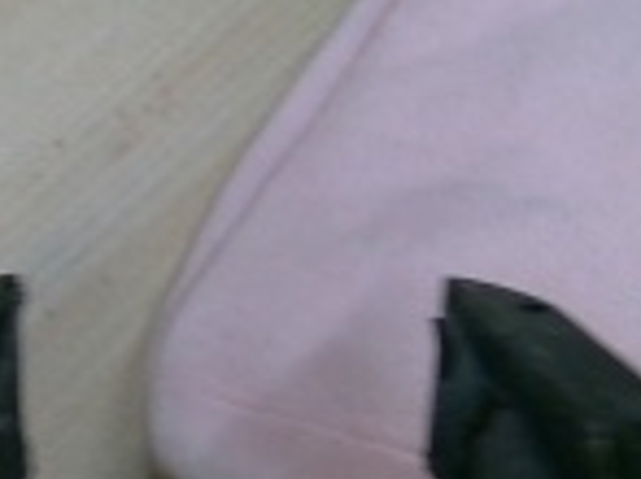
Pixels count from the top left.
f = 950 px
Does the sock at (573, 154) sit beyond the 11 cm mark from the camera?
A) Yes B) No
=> A) Yes
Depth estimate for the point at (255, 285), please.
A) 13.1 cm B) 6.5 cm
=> A) 13.1 cm
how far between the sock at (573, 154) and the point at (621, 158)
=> 0.9 cm
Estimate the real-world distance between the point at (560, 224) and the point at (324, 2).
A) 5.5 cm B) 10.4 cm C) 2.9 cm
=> A) 5.5 cm
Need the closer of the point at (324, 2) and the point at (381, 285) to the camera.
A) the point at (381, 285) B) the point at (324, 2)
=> A) the point at (381, 285)
